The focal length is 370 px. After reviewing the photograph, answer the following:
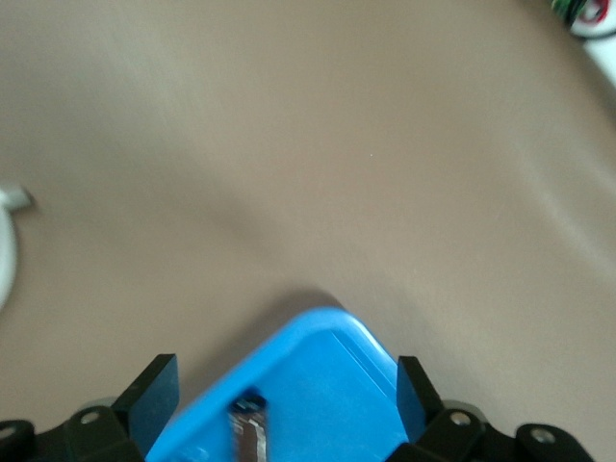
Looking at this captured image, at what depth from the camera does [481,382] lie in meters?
0.313

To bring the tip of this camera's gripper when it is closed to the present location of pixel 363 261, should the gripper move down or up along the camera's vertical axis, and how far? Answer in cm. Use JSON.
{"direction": "up", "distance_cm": 4.2}

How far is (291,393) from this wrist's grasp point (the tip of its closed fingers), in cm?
14.2

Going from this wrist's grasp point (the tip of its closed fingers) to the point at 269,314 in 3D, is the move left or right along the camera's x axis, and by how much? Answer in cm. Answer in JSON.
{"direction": "left", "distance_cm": 2.2}

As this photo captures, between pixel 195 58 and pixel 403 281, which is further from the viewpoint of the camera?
pixel 403 281

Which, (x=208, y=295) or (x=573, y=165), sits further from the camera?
(x=573, y=165)

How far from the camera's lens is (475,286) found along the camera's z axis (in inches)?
12.04

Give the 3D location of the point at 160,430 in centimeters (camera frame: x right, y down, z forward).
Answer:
(-5.5, 7.2, 13.5)

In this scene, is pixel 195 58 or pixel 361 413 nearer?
pixel 195 58

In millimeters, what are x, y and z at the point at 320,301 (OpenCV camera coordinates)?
(8, 52, 292)

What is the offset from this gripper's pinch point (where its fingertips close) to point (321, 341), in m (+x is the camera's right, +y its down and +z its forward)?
(0.019, 0.021, 0.127)

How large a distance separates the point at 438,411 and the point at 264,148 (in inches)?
8.54

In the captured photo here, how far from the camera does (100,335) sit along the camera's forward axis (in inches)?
10.86

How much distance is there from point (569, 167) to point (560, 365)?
0.555 ft

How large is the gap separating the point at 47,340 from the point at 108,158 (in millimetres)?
141

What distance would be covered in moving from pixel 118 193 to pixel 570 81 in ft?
1.198

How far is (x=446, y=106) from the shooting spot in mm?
292

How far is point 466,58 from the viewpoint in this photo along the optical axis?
291 mm

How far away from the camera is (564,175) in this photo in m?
0.307

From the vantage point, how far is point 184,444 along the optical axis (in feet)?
0.931

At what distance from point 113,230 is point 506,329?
323mm

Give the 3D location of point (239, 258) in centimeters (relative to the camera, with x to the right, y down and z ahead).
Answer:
(-5.4, 1.8, 28.3)

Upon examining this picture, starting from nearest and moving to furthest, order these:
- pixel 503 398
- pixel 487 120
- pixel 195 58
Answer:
pixel 195 58 < pixel 487 120 < pixel 503 398

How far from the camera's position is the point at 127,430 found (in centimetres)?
11.2

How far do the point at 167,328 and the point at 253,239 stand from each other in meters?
0.094

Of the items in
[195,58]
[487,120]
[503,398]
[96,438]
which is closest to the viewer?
[96,438]

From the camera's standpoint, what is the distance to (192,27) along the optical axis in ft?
0.876
